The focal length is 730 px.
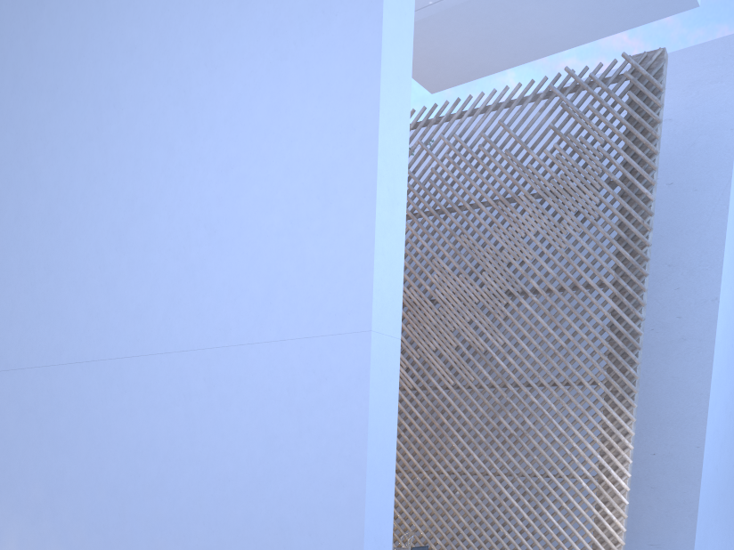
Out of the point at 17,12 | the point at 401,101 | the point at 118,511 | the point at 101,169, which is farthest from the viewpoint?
the point at 17,12

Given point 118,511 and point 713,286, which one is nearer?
point 118,511

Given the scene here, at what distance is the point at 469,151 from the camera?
7335mm

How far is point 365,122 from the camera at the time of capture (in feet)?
9.99

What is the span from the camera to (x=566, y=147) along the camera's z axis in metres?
6.95

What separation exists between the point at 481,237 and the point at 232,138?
3937 millimetres

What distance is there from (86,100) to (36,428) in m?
1.66

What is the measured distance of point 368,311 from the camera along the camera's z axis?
9.38ft

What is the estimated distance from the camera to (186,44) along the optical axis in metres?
3.75

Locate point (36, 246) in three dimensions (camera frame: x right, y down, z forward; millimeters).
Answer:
(-1780, -137, 4317)

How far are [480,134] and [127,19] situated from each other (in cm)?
394

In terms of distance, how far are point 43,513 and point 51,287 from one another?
4.00ft

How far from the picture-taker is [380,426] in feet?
9.21

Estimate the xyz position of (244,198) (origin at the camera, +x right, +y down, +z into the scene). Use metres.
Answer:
(-0.50, -0.28, 3.37)

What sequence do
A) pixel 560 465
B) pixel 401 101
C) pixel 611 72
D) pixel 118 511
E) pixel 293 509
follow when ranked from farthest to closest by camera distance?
pixel 611 72, pixel 560 465, pixel 118 511, pixel 401 101, pixel 293 509

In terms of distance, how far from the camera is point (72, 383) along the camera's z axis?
3.95 m

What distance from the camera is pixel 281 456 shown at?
2.97 m

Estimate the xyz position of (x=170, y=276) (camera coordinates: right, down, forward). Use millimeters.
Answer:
(-889, 12, 3584)

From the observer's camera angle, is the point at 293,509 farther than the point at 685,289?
No

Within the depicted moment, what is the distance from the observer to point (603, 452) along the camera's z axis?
6117 mm

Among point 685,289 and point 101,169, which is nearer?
point 101,169

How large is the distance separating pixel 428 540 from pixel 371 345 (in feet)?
14.3

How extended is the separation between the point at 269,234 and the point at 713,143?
5327 mm
